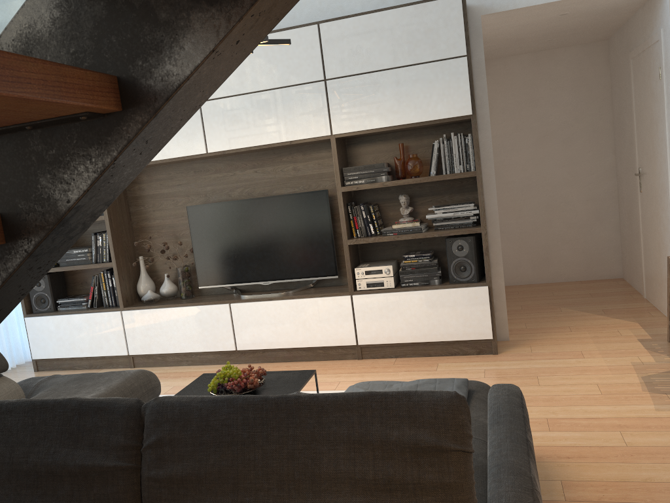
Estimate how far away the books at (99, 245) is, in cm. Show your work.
Edges: (99, 232), (100, 263)
Real size ~ 26.6 cm
Size in the image = sqrt((100 - 99)**2 + (263 - 232)**2) = 31 px
Focal length ~ 580 px
Distance from the camera = focal length * real size / size in the image = 580 * 26.6 / 31 = 497.7 cm
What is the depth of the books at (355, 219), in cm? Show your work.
Edges: (352, 202), (359, 237)
Real size ~ 27.7 cm
Size in the image = sqrt((359 - 352)**2 + (237 - 202)**2) = 36 px
Distance from the camera = focal length * real size / size in the image = 580 * 27.7 / 36 = 446.3 cm
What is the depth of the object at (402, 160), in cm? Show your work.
Edges: (398, 143), (402, 179)
Real size ~ 26.7 cm
Size in the image = sqrt((402 - 398)**2 + (179 - 143)**2) = 36 px
Distance from the camera = focal length * real size / size in the image = 580 * 26.7 / 36 = 430.2 cm
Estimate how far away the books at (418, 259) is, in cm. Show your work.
Edges: (403, 261), (433, 258)
Real size ~ 22.6 cm
Size in the image = sqrt((433 - 403)**2 + (261 - 258)**2) = 30 px
Distance from the camera = focal length * real size / size in the image = 580 * 22.6 / 30 = 436.9 cm
